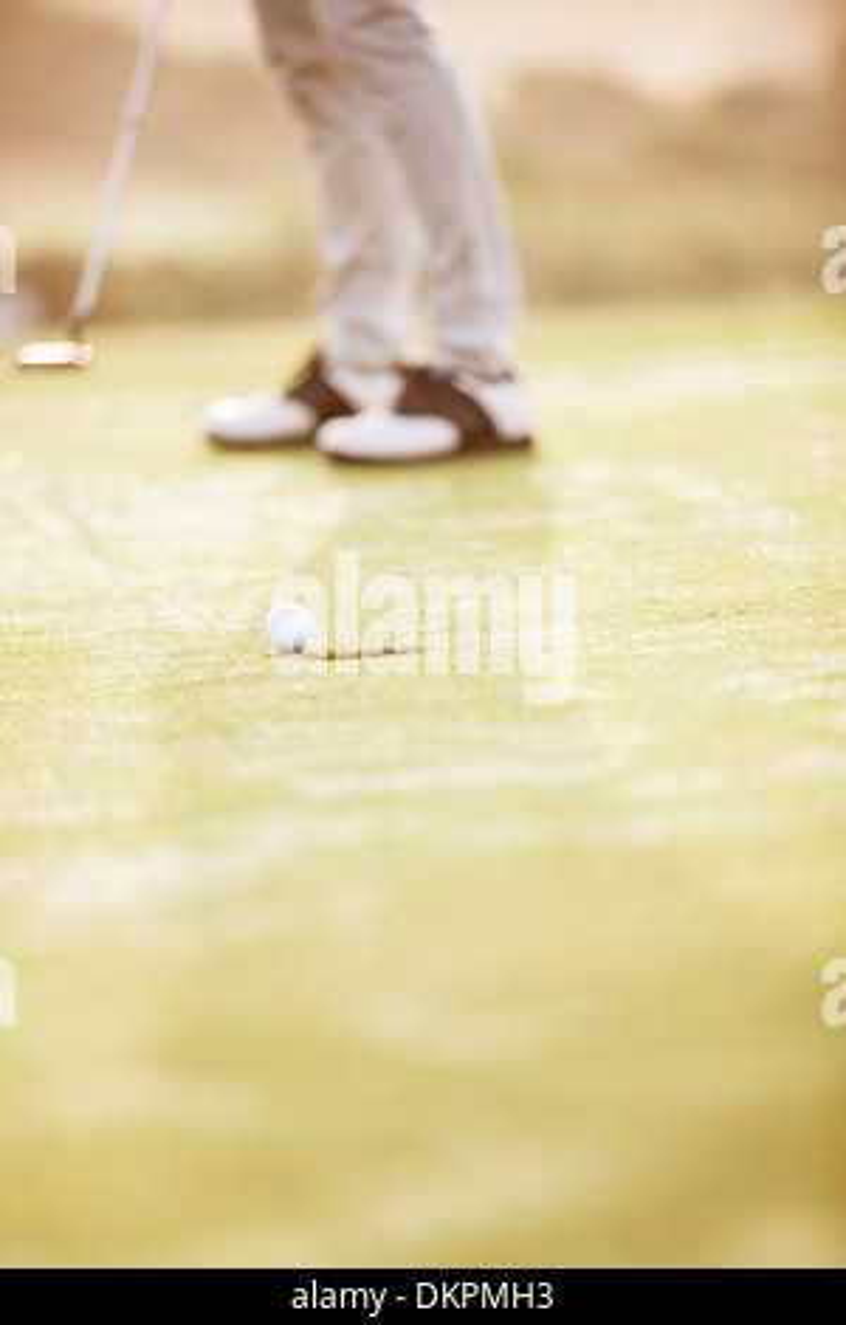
<question>If you measured from the camera, would the surface at column 737, row 802 or the surface at column 399, row 4 be closer?
[a] the surface at column 737, row 802 [b] the surface at column 399, row 4</question>
<answer>a</answer>
<question>Find the depth of the white and brown golf shoe located at column 438, row 421.
[a] 12.5 m [b] 6.6 m [c] 3.4 m [d] 1.8 m</question>
<answer>c</answer>
<question>how far away is the shoe sole located at column 461, row 452 from the camera in this shot
[a] 14.9 m [b] 3.5 m [c] 7.2 m [d] 30.9 m</question>
<answer>b</answer>
<question>The surface at column 263, row 993 — depth?
[a] 5.7 m [b] 3.3 m [c] 1.9 m</question>
<answer>c</answer>
